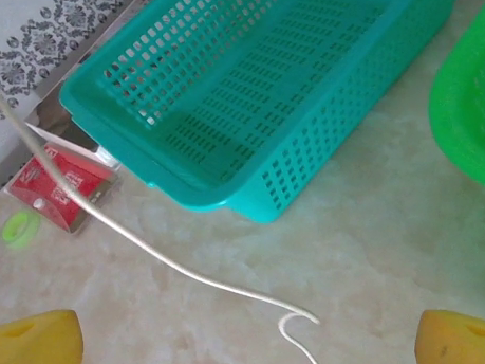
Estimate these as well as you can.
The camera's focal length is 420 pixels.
the teal basket @ <279, 55> sideways correction	37 millimeters right
end effector to the teal basket @ <279, 55> axial	406 millimeters
